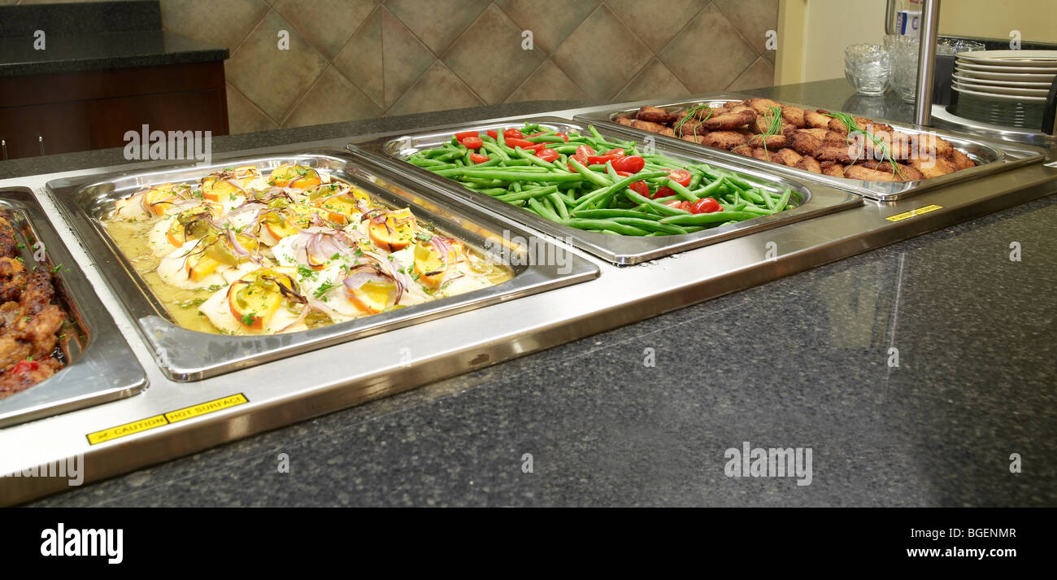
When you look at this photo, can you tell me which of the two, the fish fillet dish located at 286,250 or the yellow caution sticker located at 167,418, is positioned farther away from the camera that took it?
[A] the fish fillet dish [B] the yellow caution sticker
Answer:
A
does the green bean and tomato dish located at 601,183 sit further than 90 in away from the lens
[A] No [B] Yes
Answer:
A
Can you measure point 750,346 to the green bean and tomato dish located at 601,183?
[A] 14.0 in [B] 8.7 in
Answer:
A
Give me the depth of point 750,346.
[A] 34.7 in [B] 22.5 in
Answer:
A
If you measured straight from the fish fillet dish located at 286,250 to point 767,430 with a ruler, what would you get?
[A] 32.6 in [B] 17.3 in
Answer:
B
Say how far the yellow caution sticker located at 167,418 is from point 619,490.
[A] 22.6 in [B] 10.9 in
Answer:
B
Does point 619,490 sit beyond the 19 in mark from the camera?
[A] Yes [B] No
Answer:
A
